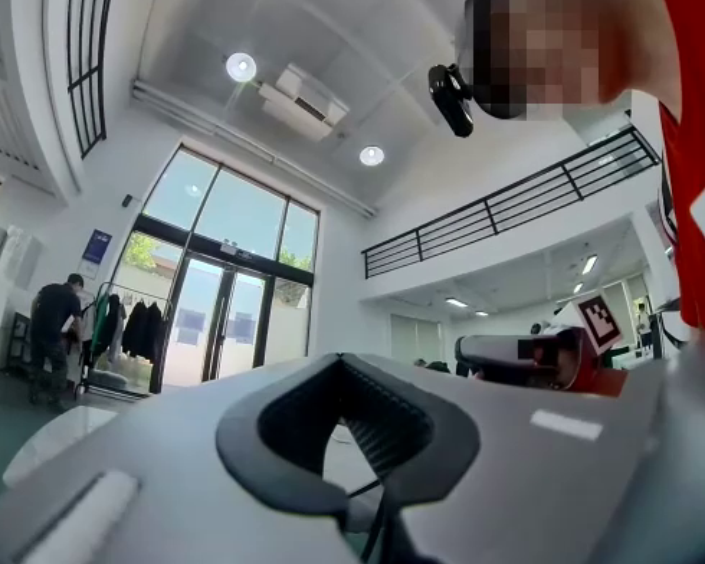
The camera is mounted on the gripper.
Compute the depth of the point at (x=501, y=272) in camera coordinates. 4.320 meters
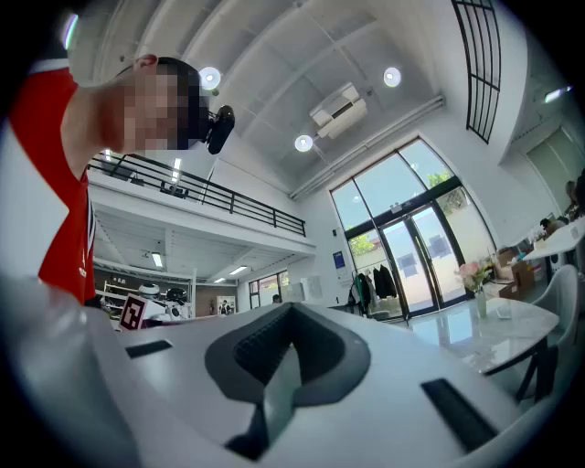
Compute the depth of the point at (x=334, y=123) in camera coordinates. 3.306 meters
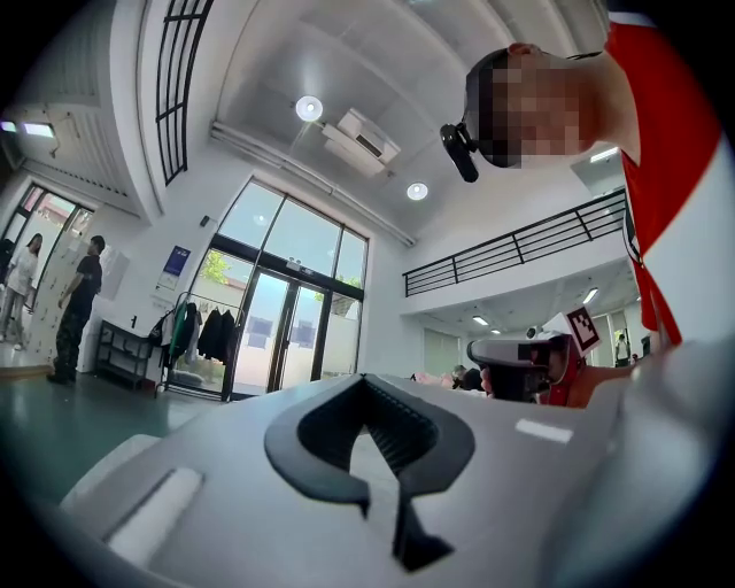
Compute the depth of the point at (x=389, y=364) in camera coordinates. 4.241 meters
